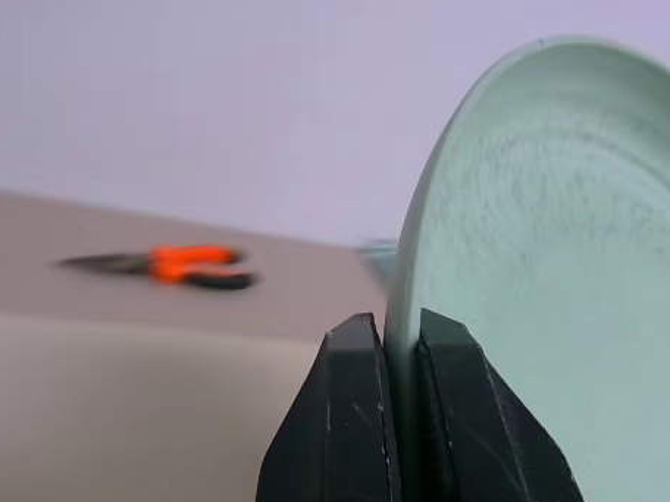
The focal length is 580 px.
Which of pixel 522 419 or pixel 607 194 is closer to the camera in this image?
pixel 522 419

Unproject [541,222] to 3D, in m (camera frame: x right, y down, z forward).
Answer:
(0.054, -0.007, 0.152)

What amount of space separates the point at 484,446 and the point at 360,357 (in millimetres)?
19

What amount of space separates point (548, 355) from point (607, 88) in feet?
0.269

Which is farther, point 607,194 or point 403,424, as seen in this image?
point 607,194

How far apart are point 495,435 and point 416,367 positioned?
0.053 feet

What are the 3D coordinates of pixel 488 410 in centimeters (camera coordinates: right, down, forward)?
(1.8, 1.9, 6.8)

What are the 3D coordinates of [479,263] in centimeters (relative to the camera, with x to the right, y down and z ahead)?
(3.4, 0.3, 13.5)

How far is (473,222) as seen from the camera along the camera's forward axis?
0.136 m

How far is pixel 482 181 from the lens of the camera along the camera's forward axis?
0.140m

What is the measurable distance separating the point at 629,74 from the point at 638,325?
73 mm

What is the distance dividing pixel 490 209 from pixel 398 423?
7.8 centimetres

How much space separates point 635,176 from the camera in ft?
0.577

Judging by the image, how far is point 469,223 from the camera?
0.134 m

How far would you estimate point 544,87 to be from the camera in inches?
6.06

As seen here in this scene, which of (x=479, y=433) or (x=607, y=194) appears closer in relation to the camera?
(x=479, y=433)

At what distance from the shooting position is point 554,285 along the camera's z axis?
0.491ft

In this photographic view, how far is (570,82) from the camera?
0.160 meters

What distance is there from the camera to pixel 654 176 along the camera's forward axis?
0.180 metres

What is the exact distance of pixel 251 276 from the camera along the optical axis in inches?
20.60

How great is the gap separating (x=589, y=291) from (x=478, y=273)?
1.72 inches
